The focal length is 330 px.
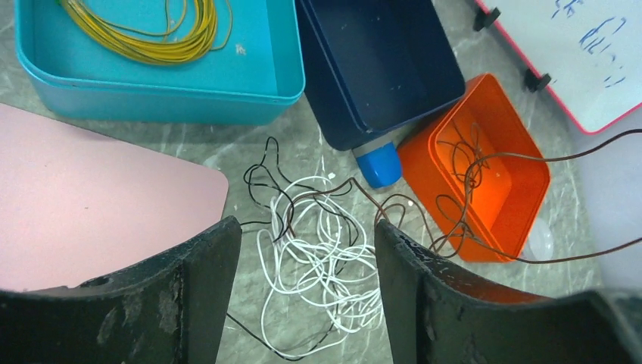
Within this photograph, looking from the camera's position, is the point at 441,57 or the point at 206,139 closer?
the point at 206,139

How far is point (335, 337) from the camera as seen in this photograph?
307mm

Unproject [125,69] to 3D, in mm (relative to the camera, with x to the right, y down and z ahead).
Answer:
(-153, -90, 254)

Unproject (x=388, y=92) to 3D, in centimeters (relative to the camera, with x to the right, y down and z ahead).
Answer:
(8.3, -11.3, 40.1)

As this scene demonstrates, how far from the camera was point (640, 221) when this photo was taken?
611mm

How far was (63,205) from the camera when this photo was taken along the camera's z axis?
0.220 meters

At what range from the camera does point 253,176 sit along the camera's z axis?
295 millimetres

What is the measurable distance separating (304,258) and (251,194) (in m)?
0.078

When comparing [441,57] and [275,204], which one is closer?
[275,204]

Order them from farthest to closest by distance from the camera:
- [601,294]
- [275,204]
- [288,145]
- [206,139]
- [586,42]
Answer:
[586,42], [288,145], [275,204], [206,139], [601,294]

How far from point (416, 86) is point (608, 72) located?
38.4 centimetres

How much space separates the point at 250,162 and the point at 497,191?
1.234ft

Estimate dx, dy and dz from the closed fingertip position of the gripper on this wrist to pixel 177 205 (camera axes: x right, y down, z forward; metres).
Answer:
(-0.106, 0.000, 0.106)

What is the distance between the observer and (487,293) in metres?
0.065

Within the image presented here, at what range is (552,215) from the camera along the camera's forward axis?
22.02 inches

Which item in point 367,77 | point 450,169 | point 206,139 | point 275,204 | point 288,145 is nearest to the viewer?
point 206,139

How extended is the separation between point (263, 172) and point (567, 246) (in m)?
0.567

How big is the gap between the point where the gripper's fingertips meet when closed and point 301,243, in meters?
0.150

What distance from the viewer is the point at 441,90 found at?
41.7 centimetres

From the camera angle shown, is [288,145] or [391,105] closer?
[288,145]

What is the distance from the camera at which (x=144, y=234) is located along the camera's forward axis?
0.241 meters

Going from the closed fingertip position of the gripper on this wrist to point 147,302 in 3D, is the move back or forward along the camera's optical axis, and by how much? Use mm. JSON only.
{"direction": "back", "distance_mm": 81}

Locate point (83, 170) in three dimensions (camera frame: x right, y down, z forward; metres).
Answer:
(-0.168, -0.010, 0.229)

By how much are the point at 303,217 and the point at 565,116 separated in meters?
0.641

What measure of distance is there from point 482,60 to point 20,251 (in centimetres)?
61.5

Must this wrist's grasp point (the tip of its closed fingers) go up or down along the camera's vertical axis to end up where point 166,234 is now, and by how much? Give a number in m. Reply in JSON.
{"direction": "down", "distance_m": 0.021}

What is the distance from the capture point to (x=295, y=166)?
1.044 feet
